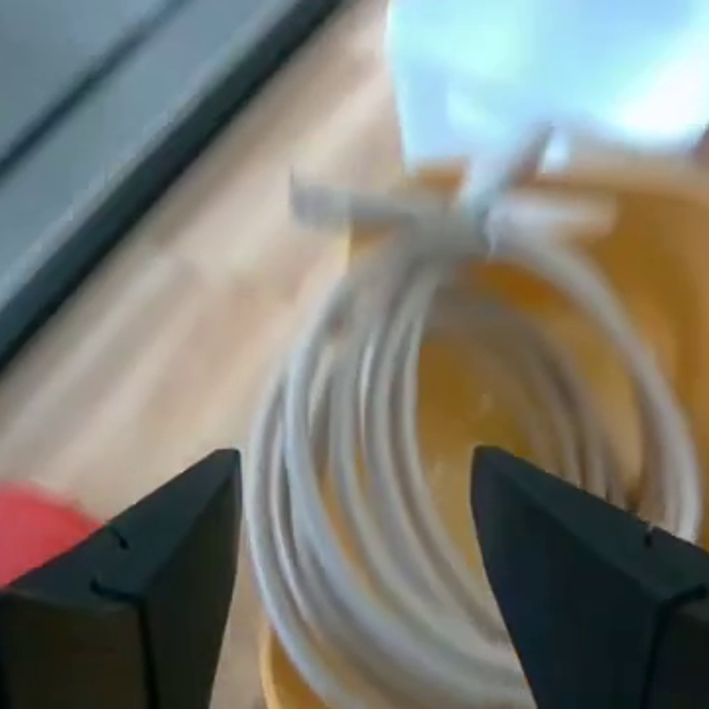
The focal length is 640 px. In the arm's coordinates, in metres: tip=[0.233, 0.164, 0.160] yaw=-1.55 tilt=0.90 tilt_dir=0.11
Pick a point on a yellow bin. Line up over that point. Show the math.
Yellow bin: pixel (690, 255)
Where the gripper would land: (372, 571)
Error right in the image ≈ 0.120 m
Error up in the image ≈ 0.109 m
Image right, in the arm's axes = (cos(yaw), sin(yaw)) = (cos(-1.55), sin(-1.55)) = (0.021, -1.000)
Image up, in the arm's axes = (-sin(yaw), cos(yaw)) = (1.000, 0.021)
Move = error right × image right + error up × image up = 0.120 × (0.021, -1.000) + 0.109 × (1.000, 0.021) = (0.112, -0.118) m
New position = tip + move = (0.233, 0.164) + (0.112, -0.118) = (0.345, 0.046) m
Length of the move = √(0.112² + (-0.118)²) = 0.163 m
Already lined up (within 0.02 m)? 0.163 ≥ 0.02, so no
